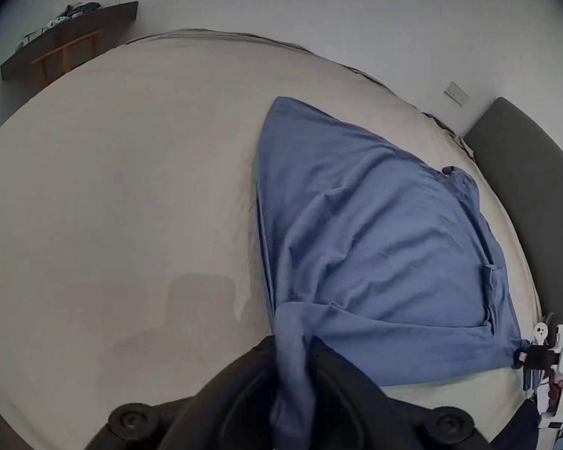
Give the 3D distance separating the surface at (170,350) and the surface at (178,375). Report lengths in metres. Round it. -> Approx. 0.02 m.
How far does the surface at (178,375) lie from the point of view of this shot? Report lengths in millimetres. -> Approx. 128 mm.
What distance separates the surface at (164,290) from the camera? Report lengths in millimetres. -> Approx. 162 mm.
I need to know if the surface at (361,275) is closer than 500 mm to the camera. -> Yes.
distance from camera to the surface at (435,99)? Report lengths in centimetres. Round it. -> Approx. 93 cm.
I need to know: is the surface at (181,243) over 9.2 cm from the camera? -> Yes.
